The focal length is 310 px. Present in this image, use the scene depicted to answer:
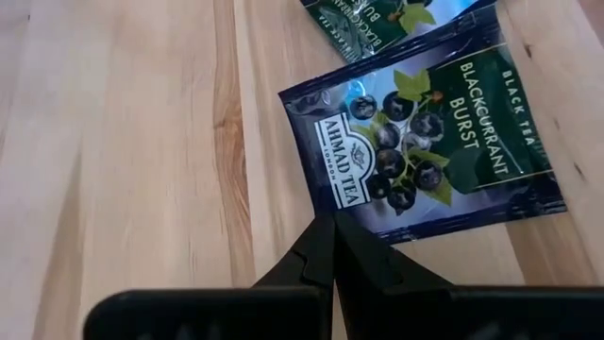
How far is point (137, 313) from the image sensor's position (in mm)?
35

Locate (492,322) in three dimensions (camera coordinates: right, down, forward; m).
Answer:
(0.022, 0.018, 0.037)

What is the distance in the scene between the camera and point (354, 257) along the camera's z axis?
0.242 ft

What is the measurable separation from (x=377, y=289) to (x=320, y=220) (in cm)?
3.8

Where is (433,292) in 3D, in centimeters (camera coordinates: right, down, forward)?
(1.6, 1.6, 4.0)

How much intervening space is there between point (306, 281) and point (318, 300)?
0.026 meters

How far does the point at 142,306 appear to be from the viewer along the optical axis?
35 mm

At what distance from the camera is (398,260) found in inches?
2.73

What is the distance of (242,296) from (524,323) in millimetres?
34

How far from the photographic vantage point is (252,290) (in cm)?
3.6

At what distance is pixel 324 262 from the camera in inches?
2.68

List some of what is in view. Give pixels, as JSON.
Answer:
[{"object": "blackcurrant tea sachet", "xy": [421, 150]}]

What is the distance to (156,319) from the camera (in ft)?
0.116

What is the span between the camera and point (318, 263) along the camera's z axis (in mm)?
67
